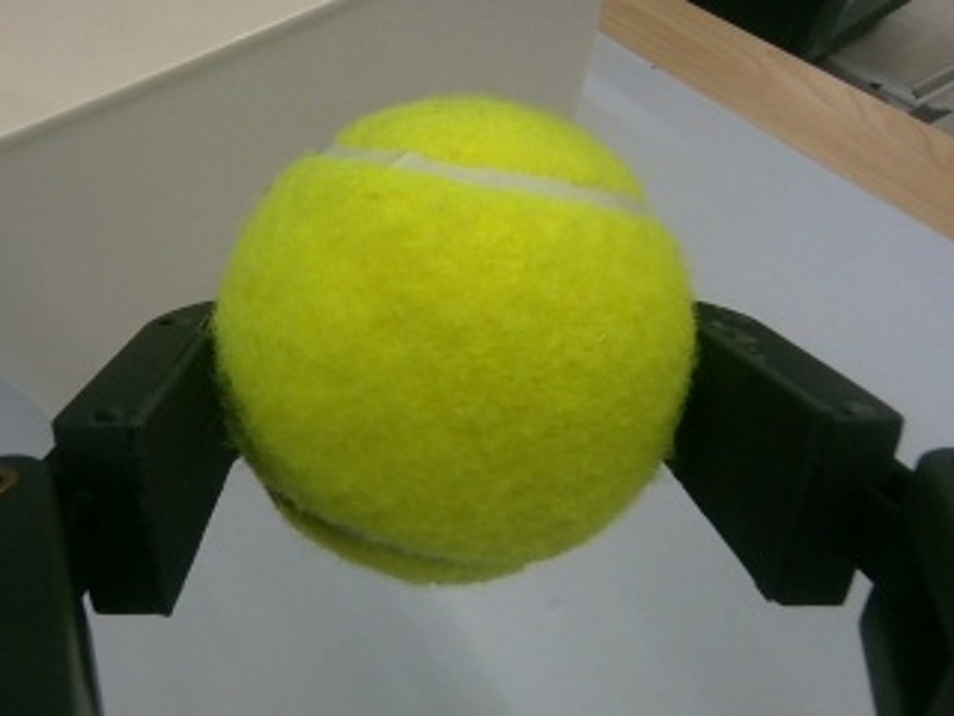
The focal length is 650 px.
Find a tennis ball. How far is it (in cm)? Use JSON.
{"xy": [454, 308], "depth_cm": 7.1}
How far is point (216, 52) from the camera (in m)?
0.147
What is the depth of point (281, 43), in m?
0.156
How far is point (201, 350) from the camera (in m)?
0.088
